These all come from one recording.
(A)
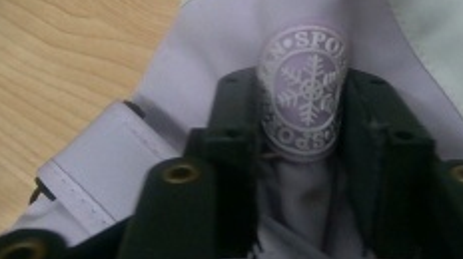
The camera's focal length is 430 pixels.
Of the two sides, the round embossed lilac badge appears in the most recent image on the right.
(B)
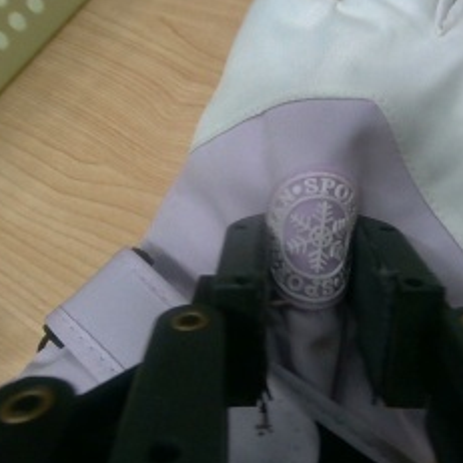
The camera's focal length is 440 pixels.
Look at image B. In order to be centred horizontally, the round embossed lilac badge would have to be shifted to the left.
